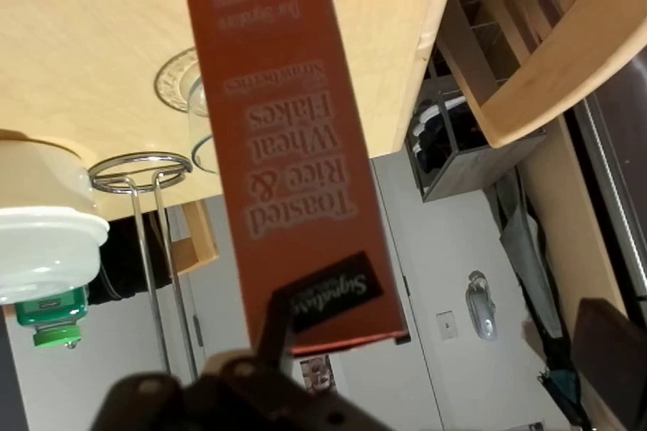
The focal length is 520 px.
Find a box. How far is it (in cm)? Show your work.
Pixel: (306, 225)
Endpoints: (222, 183), (366, 154)
Size in the image = √((366 − 222)² + (183 − 154)²) = 147 px
Physical size ≈ 4.7 cm
Depth = focal length × physical size ÷ size in the image = 520 × 4.7 ÷ 147 = 16.6 cm
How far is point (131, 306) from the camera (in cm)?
190.3
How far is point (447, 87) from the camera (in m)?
1.721
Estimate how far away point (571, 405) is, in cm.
192.2
